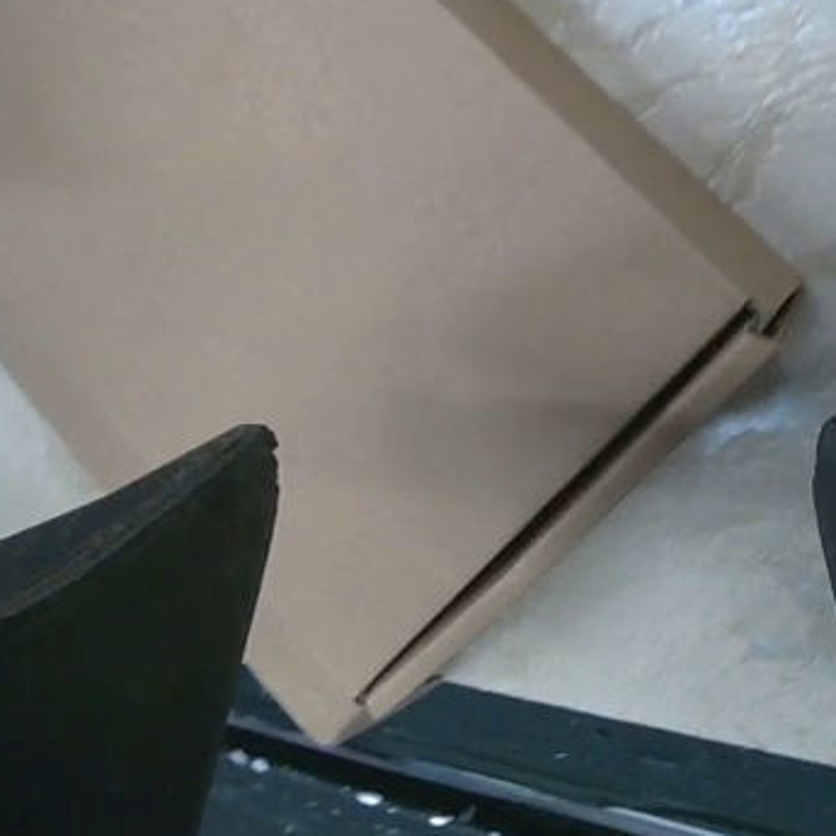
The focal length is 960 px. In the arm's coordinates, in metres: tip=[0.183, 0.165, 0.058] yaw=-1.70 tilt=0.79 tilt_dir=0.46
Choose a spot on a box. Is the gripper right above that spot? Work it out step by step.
Box: pixel (221, 144)
Going straight down, the gripper lands at: (592, 411)
Offset right in the picture ≈ -0.079 m
Offset up in the picture ≈ 0.043 m
Picture right, in the arm's axes = (cos(yaw), sin(yaw)) = (cos(-1.70), sin(-1.70)) = (-0.129, -0.992)
Picture up, in the arm's axes = (-sin(yaw), cos(yaw)) = (0.992, -0.129)
Move = offset right × picture right + offset up × picture up = -0.079 × (-0.129, -0.992) + 0.043 × (0.992, -0.129) = (0.053, 0.073) m
New position = tip + move = (0.183, 0.165) + (0.053, 0.073) = (0.236, 0.238) m
Length of the move = √(0.053² + 0.073²) = 0.090 m
Lined up (within 0.02 m)? 0.090 ≥ 0.02, so no
